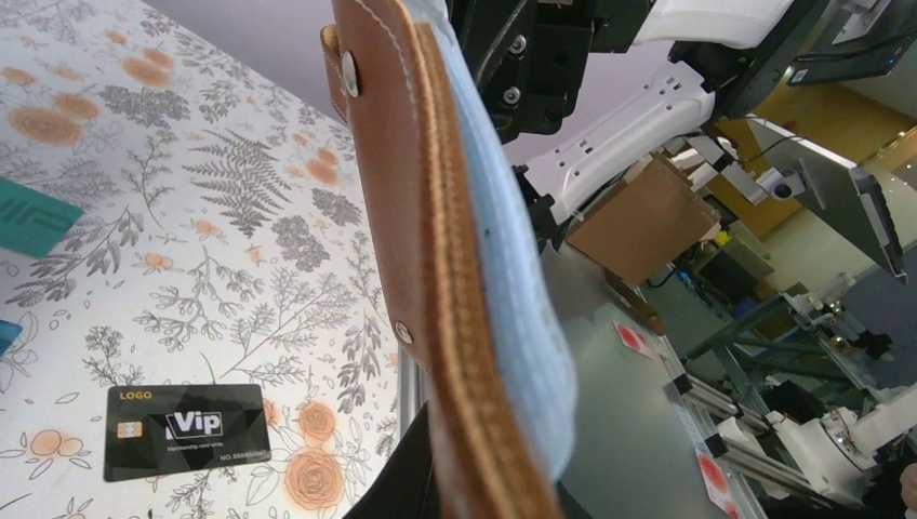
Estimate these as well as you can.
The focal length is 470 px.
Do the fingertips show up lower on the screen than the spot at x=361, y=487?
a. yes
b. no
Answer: b
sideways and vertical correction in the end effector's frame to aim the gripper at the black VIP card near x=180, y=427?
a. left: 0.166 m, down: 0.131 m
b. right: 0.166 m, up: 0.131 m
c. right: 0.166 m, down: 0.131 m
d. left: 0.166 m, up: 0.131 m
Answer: a
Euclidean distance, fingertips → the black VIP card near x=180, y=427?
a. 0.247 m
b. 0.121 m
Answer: a
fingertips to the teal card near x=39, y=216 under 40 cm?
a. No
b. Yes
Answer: b
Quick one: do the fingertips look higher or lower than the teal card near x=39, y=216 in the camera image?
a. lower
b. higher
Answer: a
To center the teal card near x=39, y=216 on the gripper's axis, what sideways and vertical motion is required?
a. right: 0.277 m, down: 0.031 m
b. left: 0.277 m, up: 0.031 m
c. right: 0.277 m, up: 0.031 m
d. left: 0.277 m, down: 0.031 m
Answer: d
